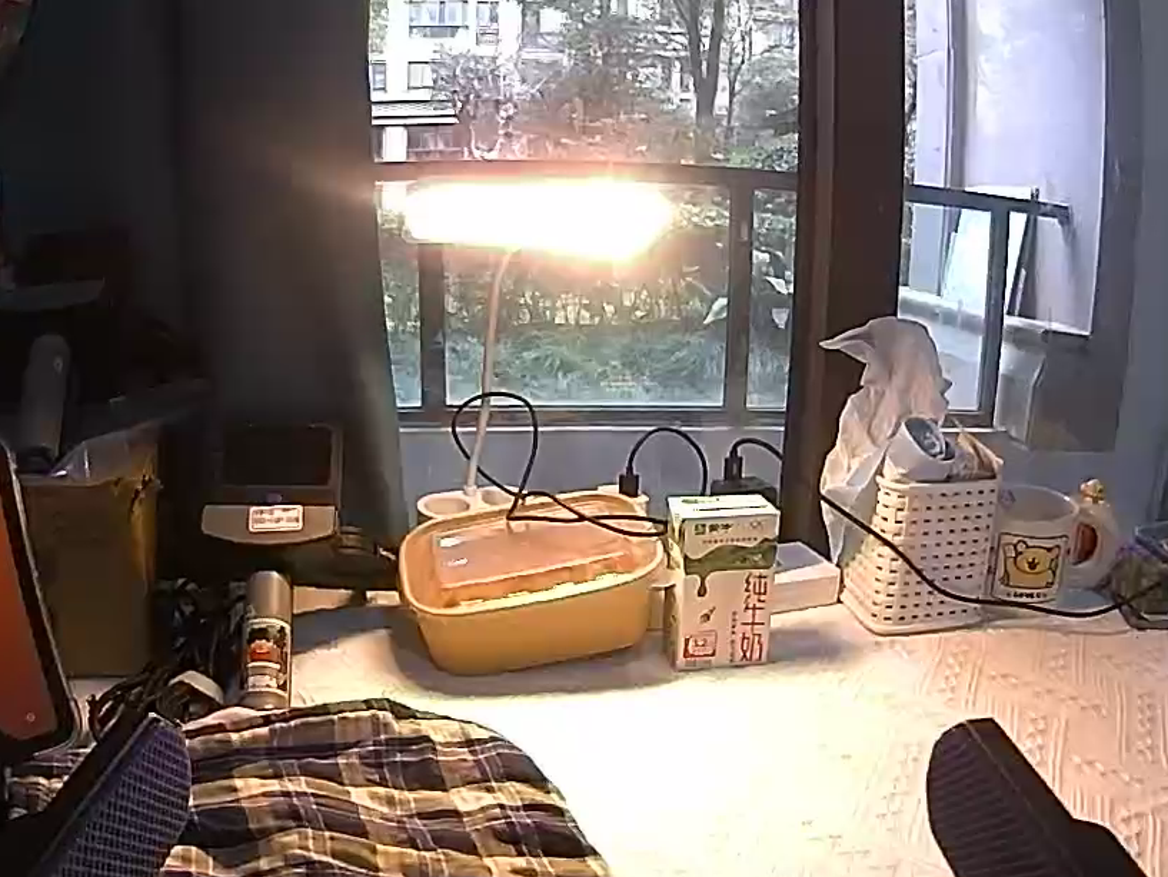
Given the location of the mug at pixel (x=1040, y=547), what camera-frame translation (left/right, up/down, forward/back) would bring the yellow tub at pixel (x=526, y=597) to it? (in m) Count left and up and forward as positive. (-0.386, +0.020, +0.065)
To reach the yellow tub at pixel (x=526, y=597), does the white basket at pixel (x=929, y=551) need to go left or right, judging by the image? left
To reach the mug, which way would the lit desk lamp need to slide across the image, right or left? right
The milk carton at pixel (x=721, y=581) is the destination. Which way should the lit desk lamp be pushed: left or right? right
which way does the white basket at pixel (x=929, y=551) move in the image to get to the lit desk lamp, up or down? up
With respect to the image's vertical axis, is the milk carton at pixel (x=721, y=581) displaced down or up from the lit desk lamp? down
